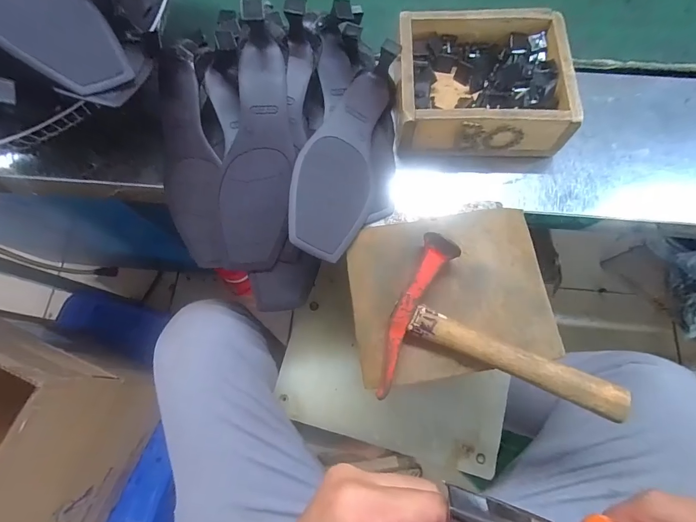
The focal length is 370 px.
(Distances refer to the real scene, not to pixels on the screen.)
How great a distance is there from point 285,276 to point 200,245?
3.78 inches

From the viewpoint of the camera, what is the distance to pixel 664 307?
1.059 m

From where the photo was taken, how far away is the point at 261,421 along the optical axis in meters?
0.418

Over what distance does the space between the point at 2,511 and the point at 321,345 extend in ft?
1.607

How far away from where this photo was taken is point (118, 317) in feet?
3.187

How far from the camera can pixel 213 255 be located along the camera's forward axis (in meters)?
0.389

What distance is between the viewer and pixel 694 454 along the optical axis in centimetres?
37.9

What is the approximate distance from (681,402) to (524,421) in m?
0.176

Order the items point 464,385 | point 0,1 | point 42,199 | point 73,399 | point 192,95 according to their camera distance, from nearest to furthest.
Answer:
point 0,1
point 192,95
point 464,385
point 73,399
point 42,199

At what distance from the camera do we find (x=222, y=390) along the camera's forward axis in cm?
41.0

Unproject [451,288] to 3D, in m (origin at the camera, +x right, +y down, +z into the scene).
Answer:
(0.097, 0.026, 0.348)

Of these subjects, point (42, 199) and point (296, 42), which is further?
point (42, 199)

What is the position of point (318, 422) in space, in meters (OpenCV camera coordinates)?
(-0.037, 0.202, 0.462)

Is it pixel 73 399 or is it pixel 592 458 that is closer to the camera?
pixel 592 458

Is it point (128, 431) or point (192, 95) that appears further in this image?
point (128, 431)

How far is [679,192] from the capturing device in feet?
1.339

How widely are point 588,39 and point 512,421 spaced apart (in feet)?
1.730

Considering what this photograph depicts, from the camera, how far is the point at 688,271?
0.945m

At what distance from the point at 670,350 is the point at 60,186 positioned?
1715 millimetres

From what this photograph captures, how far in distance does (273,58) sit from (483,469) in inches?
20.14

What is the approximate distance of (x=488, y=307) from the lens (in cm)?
33.9

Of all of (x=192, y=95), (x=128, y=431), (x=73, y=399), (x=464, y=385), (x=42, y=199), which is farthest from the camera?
(x=42, y=199)

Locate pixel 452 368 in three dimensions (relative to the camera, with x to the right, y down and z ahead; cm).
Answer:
(9.3, 9.6, 33.0)
